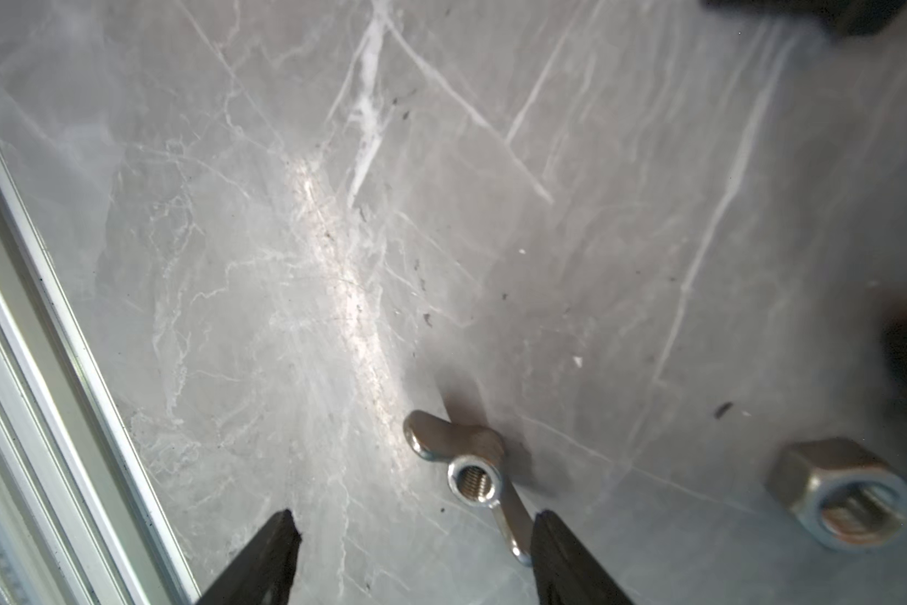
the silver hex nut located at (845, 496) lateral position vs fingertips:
Right: 111 mm
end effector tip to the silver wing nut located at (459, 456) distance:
27 mm
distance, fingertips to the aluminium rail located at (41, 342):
216 mm
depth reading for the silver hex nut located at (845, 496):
93 mm
